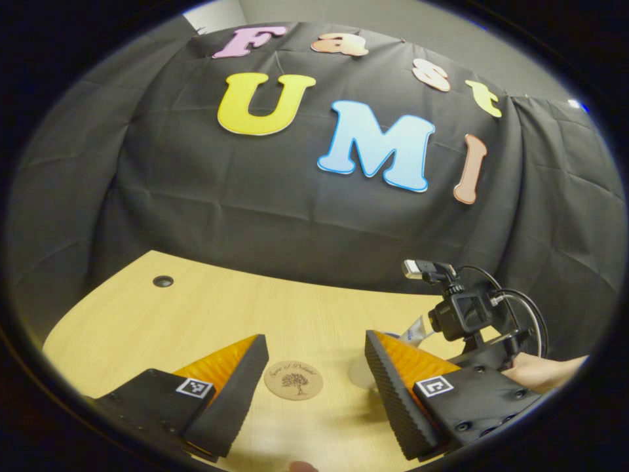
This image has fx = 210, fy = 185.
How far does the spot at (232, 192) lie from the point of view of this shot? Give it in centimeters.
That's 70.8 centimeters.
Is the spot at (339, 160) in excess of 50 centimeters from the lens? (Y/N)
Y
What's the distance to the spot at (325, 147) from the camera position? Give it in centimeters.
The depth is 68.1 centimeters.
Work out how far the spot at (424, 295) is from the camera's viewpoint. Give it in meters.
0.781 meters, roughly.
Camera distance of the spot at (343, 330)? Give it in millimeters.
I'd estimate 486 millimeters.
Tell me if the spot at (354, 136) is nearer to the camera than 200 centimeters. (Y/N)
Y
